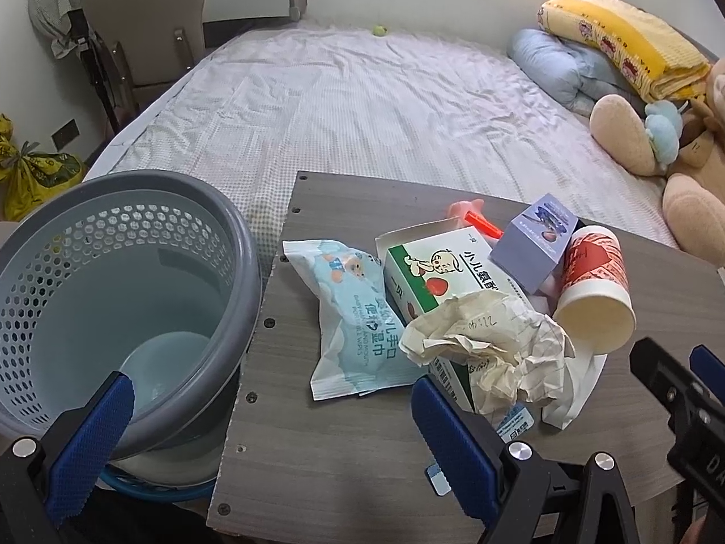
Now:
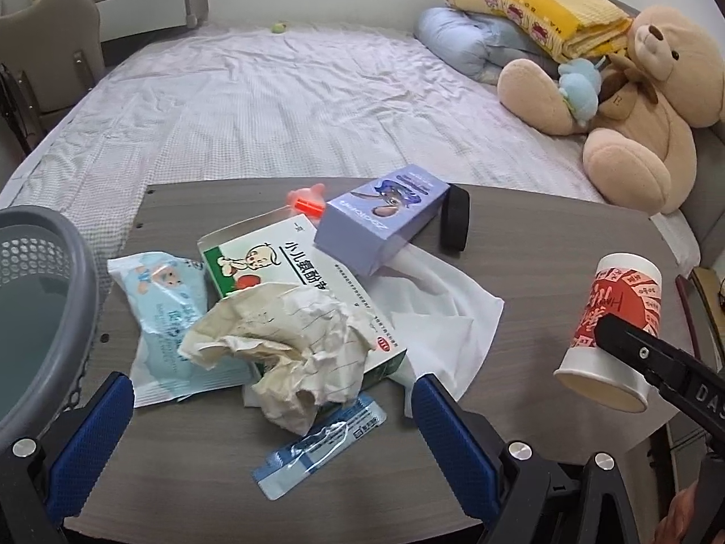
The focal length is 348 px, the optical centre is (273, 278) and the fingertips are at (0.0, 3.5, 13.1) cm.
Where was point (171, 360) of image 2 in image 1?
[365, 354]
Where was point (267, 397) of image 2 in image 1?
[488, 394]
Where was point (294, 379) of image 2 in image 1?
[517, 378]
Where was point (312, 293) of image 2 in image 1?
[520, 303]
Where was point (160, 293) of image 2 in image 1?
[355, 284]
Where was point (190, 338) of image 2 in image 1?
[411, 333]
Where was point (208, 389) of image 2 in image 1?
[392, 386]
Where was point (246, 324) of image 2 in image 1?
[467, 326]
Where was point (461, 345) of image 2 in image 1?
[587, 367]
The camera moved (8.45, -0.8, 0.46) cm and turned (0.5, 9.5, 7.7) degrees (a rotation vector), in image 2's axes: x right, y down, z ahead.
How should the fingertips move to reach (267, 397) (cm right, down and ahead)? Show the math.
Match in image 1: (488, 394)
Lens distortion: too large to triangulate
Depth ~ 14.2 cm
Right of the camera ~ -0.2 cm
Down from the camera ~ 5.1 cm
From the fingertips = (right, down, depth) - fingertips = (-0.2, 5.1, 14.2) - (0.0, 3.5, 13.1) = (-0.2, 1.6, 1.1) cm
Between the fingers? no
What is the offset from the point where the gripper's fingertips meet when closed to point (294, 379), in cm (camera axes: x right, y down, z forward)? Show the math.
Match in image 1: (517, 378)
Lens distortion: too large to triangulate
Depth ~ 13.9 cm
Right of the camera ~ 0.9 cm
Down from the camera ~ 4.2 cm
From the fingertips = (right, down, depth) - fingertips = (0.9, 4.2, 13.9) - (0.0, 3.5, 13.1) = (0.9, 0.7, 0.8) cm
Between the fingers? maybe
